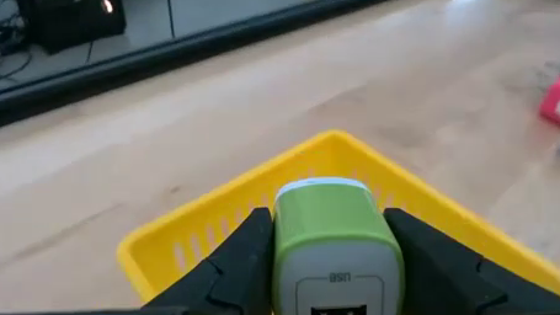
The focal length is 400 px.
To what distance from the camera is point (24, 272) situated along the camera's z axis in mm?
192

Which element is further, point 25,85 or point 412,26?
point 412,26

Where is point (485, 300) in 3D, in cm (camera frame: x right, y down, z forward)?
(3.1, 2.2, 6.0)

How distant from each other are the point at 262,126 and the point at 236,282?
224 millimetres

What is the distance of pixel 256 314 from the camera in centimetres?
7.4

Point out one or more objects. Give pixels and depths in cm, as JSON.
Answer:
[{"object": "green-and-white charger", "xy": [334, 270], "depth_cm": 8.5}]

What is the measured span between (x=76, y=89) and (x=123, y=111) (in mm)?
41

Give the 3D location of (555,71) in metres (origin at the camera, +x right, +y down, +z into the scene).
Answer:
(0.264, -0.082, 0.370)

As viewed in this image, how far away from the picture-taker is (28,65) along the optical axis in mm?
1970

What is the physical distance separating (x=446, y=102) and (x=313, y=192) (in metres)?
0.257

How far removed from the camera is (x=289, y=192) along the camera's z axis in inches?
4.24

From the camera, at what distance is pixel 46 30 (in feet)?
6.685

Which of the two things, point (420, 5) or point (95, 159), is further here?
point (420, 5)

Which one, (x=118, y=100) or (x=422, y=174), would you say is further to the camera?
(x=118, y=100)

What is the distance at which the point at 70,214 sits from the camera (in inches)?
8.66

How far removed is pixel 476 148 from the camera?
27.7 centimetres

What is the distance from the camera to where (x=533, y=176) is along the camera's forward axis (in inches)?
10.09

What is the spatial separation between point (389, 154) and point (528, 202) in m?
0.089
